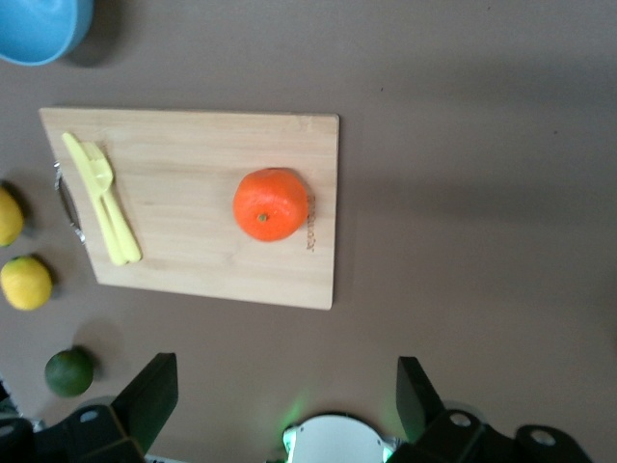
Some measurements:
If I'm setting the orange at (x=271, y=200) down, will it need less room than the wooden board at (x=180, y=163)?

yes

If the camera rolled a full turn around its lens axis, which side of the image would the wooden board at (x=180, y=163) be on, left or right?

left

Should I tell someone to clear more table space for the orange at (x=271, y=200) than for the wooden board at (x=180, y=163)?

no

